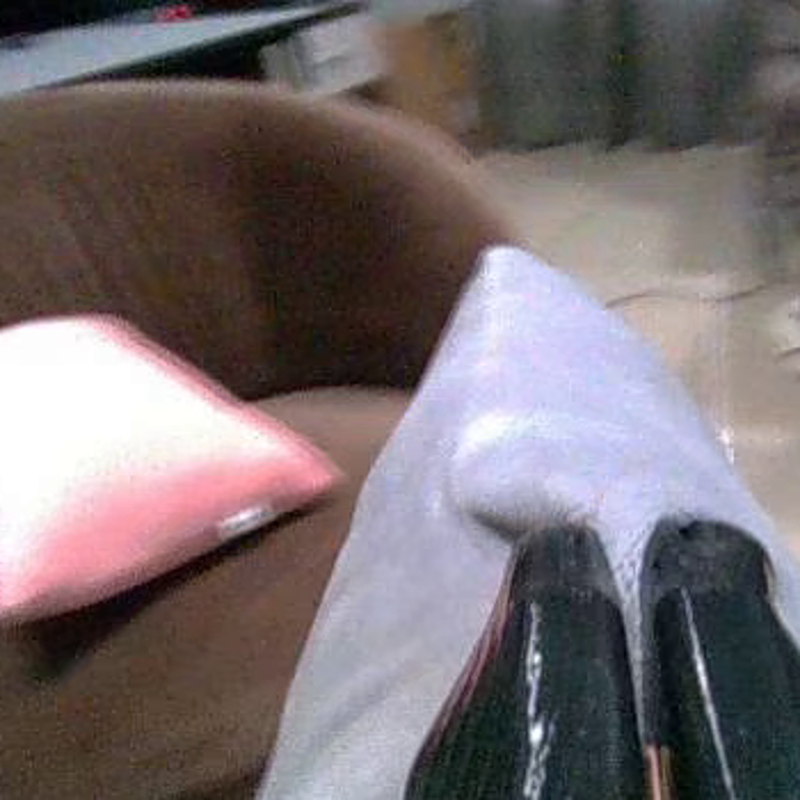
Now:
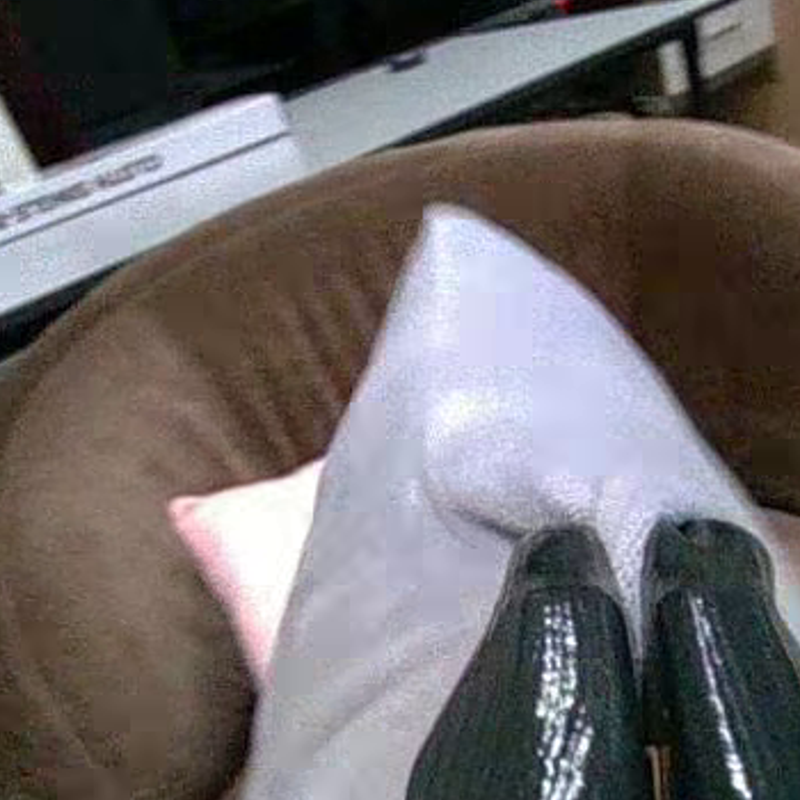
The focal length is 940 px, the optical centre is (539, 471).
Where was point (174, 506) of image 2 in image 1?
out of view
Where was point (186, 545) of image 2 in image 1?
out of view
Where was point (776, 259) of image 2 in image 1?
[365, 186]
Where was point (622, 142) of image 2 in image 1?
[238, 98]
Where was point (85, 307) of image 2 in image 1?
out of view
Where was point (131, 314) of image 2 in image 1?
out of view
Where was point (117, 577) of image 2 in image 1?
out of view
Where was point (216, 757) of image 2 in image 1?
out of view
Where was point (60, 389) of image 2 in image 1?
out of view
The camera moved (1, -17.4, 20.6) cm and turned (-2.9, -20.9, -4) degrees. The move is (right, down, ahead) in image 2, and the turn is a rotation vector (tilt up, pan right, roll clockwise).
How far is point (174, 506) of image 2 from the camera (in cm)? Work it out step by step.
Same point in image 1: out of view, so can't triangulate
Depth by eye ≈ 70.0 cm
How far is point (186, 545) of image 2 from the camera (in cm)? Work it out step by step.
Same point in image 1: out of view, so can't triangulate
Depth by eye ≈ 68.4 cm
